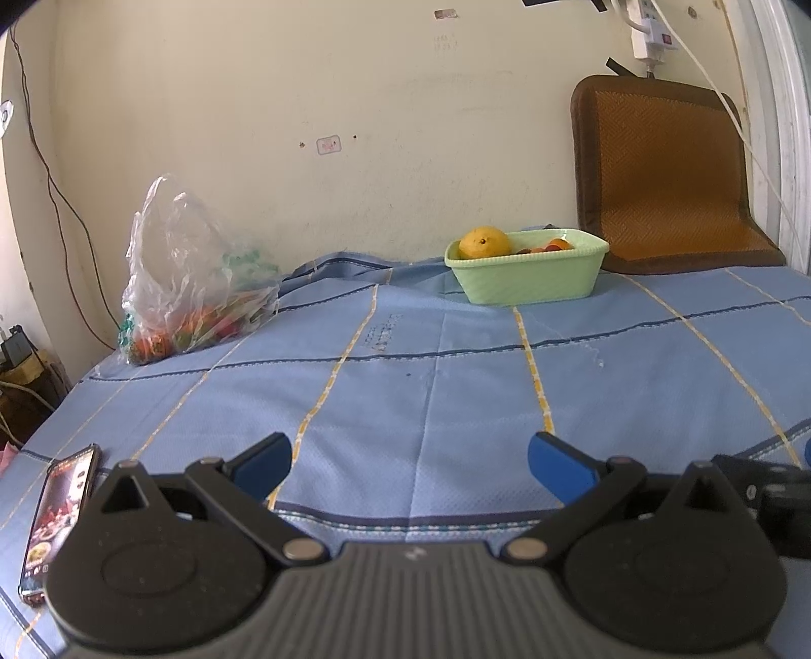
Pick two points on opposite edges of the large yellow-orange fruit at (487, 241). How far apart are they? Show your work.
Real size ≈ 6.5 cm
Edges: (457, 245), (509, 239)
Apparent size = sqrt((509 - 457)^2 + (245 - 239)^2) = 52 px
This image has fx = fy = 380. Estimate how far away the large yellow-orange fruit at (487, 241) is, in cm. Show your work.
Distance from the camera = focal length * real size / apparent size = 380 * 6.5 / 52 = 47.5 cm
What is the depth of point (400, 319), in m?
0.386
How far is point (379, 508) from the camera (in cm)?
17.8
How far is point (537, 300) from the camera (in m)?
0.363
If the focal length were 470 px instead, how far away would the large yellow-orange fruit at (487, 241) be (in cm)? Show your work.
Distance from the camera = focal length * real size / apparent size = 470 * 6.5 / 52 = 58.8 cm
